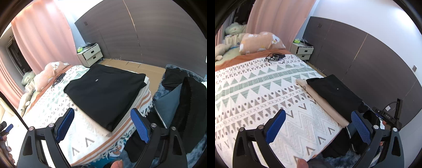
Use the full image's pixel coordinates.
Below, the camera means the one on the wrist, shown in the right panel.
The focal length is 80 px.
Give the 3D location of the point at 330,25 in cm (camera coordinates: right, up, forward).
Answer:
(24.9, 122.4, 120.6)

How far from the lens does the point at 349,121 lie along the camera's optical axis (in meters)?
0.391

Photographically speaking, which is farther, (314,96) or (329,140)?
(314,96)

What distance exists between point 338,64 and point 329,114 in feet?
3.877

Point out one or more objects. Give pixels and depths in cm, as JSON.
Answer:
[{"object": "folded beige garment", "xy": [324, 103], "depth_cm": 44.2}, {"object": "peach pillow", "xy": [260, 42], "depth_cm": 63.5}, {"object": "patterned bedspread", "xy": [253, 93], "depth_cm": 33.9}]

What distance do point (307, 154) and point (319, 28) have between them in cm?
192.4

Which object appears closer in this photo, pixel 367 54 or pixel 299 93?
pixel 299 93

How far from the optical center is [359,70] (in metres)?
1.189

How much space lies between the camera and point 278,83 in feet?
1.526

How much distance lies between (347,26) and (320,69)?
106.4cm

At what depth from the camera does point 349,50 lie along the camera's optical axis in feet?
3.891

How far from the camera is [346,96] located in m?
0.485

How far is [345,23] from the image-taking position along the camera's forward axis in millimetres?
1024

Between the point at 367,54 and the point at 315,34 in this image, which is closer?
the point at 367,54

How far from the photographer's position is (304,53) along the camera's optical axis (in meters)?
1.507

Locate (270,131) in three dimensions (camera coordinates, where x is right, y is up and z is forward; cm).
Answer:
(-5.1, -4.7, 6.4)

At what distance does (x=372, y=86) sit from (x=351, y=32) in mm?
996

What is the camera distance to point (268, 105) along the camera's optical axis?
33.0 centimetres
